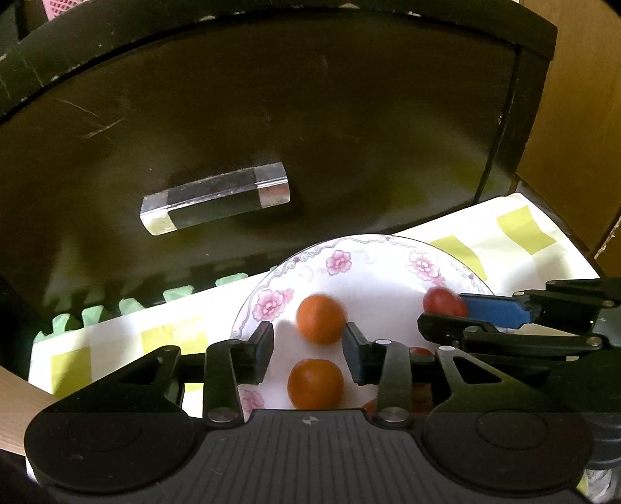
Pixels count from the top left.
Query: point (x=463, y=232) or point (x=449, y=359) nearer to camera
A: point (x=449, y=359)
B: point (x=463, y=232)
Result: A
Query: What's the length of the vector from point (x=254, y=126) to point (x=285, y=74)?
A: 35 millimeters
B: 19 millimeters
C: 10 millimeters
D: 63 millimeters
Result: A
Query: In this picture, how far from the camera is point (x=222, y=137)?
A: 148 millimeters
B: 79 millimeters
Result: A
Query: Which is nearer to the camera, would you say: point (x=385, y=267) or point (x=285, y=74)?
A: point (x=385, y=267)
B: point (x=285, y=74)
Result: B
